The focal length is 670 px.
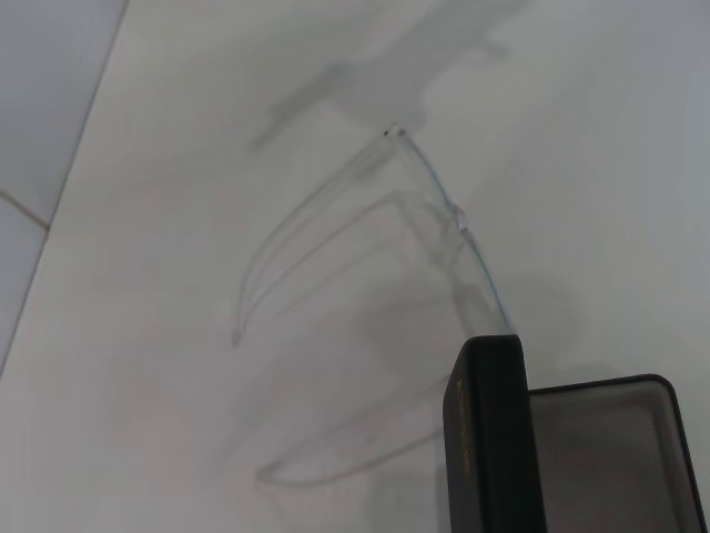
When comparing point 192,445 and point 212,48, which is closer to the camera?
point 192,445

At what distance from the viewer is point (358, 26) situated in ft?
1.650

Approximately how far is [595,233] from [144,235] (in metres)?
0.295

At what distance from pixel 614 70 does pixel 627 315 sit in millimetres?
159

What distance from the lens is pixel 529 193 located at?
38.0 cm

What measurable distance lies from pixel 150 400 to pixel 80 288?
4.36 inches

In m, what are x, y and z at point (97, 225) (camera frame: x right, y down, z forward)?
(-0.181, -0.031, 0.491)

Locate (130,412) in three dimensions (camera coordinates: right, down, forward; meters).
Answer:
(-0.130, 0.086, 0.408)

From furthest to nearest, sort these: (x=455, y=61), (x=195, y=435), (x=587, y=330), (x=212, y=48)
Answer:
(x=212, y=48) → (x=455, y=61) → (x=195, y=435) → (x=587, y=330)

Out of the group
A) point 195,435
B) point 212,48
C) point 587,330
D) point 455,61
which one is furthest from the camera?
point 212,48

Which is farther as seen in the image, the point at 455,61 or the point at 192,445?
the point at 455,61

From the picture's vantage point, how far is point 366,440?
0.346 m

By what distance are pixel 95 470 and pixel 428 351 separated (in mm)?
208

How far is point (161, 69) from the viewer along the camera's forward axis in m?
0.560

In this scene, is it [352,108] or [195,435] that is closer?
[195,435]

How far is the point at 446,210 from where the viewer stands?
0.391 m

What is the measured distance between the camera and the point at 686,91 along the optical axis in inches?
14.72

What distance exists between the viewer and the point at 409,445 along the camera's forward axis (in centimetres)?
33.7

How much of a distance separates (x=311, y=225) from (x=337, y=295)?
0.056 meters

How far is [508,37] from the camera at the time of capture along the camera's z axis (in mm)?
445

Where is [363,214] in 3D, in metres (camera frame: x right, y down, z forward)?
(0.010, -0.034, 0.413)

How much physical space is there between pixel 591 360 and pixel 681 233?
7.8 cm

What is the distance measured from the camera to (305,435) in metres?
0.359
